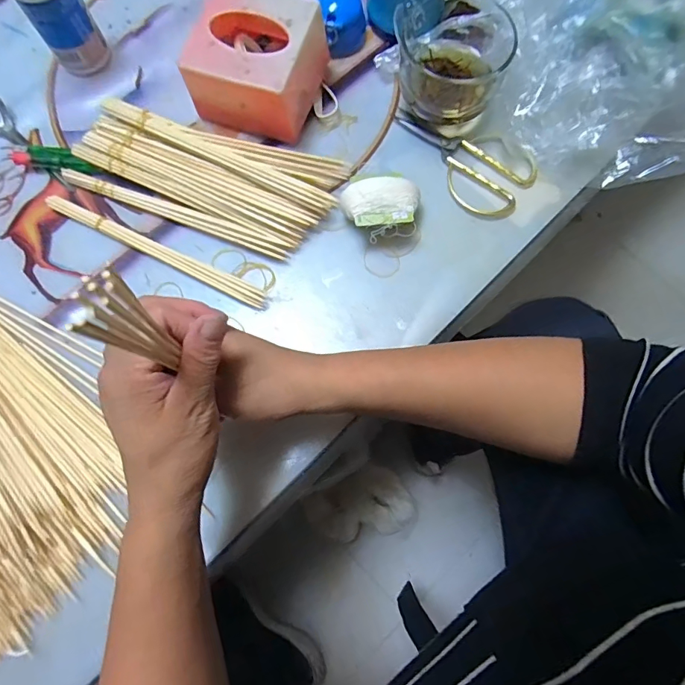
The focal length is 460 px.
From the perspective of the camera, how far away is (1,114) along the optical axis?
0.504 metres

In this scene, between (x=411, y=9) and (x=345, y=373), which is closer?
(x=345, y=373)

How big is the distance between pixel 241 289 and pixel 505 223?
0.901 feet

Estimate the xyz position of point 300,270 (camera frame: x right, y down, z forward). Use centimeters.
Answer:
(-4.1, -7.1, 45.4)

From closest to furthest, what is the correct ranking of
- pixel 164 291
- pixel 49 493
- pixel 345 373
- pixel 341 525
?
pixel 345 373
pixel 49 493
pixel 164 291
pixel 341 525

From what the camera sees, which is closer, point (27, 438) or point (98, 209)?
point (27, 438)

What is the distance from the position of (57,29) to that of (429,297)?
466 millimetres

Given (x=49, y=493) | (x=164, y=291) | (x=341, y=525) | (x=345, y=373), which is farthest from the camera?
(x=341, y=525)

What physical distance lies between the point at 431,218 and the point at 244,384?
274mm

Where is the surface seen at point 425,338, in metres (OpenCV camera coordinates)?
(0.080, -0.004, 0.437)

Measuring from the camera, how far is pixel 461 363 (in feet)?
1.012

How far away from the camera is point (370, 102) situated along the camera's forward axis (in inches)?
20.06

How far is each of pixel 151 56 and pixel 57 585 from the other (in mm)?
555

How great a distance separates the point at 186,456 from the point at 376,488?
565mm

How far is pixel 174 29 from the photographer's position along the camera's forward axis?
1.785 ft

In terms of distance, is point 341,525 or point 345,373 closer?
point 345,373

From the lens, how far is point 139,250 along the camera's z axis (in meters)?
0.463

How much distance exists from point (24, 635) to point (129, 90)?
544 mm

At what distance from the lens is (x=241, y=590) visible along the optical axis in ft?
2.419

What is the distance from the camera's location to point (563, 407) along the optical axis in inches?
11.32

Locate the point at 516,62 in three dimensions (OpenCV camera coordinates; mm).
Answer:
(176, -282, 461)

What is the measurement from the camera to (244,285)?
449 millimetres

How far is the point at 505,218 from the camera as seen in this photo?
1.526ft
